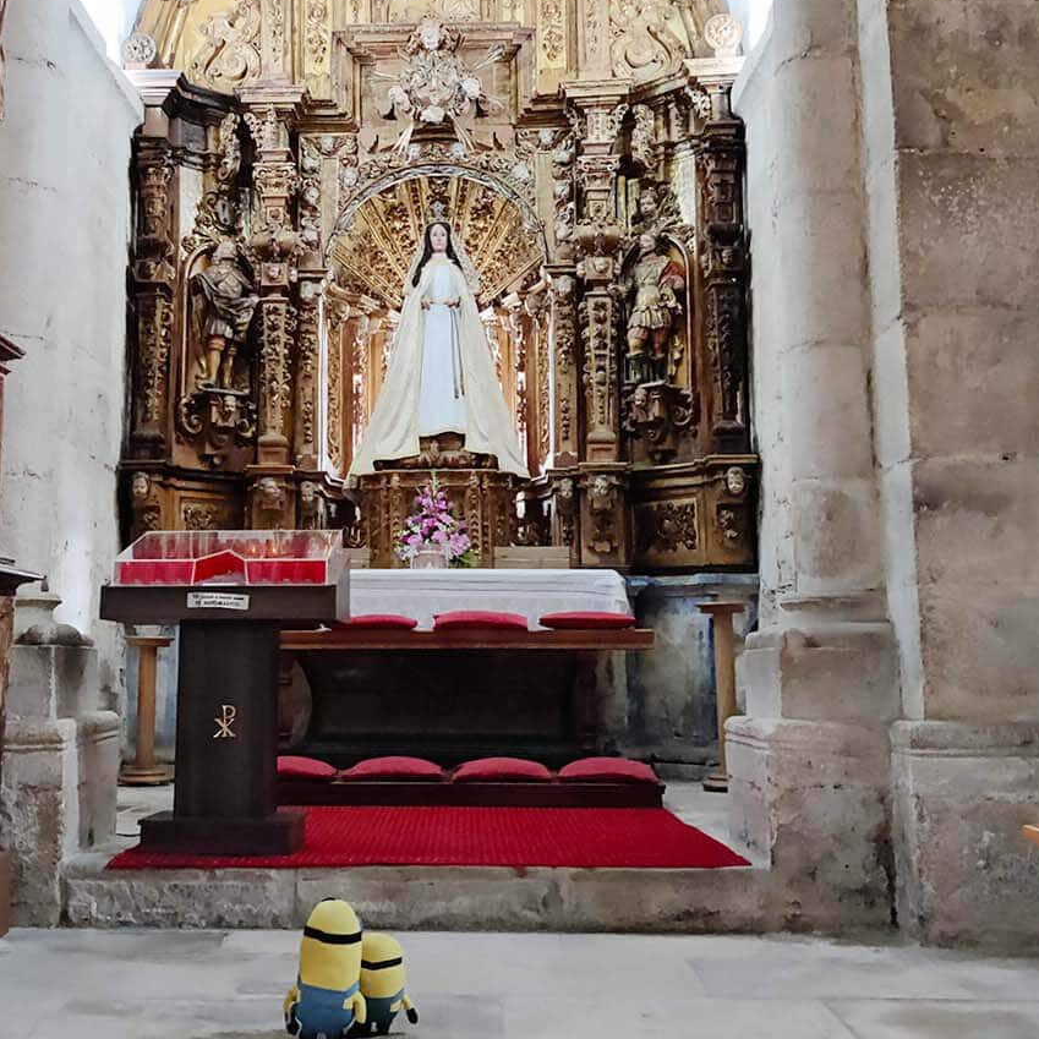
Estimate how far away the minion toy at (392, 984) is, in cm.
334.4
